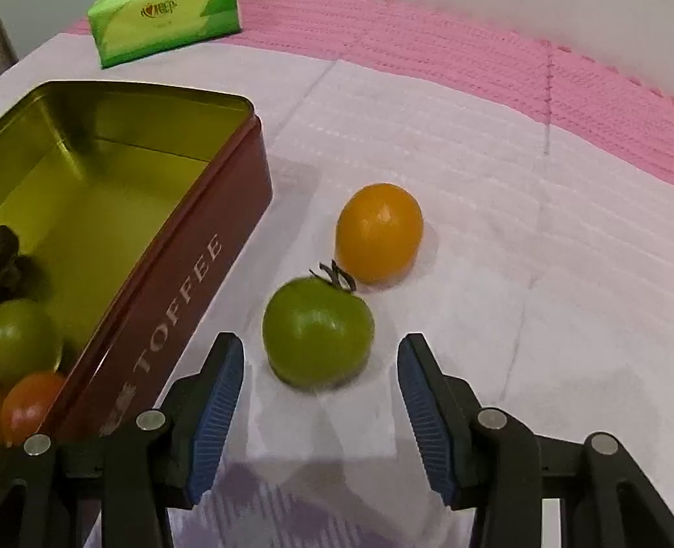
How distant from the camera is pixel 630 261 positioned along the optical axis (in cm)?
16.5

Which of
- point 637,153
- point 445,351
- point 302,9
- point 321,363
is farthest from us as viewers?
point 302,9

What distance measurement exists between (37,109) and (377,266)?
0.763ft

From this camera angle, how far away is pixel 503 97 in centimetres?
23.7

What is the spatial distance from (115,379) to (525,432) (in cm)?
11.2

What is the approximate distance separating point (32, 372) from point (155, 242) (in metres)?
0.075

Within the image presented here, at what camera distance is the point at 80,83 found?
0.178m

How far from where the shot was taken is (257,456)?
0.408 feet

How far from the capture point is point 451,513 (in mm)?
113

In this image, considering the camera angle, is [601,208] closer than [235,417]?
No

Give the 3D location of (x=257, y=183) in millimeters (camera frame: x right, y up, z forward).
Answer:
(-34, 39, 168)

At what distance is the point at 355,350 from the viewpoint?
0.124m

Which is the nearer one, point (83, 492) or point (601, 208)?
point (83, 492)

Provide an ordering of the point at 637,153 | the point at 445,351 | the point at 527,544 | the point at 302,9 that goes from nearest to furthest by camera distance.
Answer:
the point at 527,544
the point at 445,351
the point at 637,153
the point at 302,9

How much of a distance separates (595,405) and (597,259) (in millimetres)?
74

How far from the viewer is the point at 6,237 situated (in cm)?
14.7

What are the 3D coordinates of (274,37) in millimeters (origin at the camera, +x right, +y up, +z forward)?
(-50, 195, 288)

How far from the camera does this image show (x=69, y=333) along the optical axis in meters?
0.146

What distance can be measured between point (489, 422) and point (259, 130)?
0.440 ft

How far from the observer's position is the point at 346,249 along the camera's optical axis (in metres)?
0.149

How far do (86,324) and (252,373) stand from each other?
79 millimetres

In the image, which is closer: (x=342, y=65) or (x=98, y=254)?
(x=98, y=254)

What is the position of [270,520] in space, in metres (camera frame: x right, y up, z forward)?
(-0.020, -0.081, 0.113)
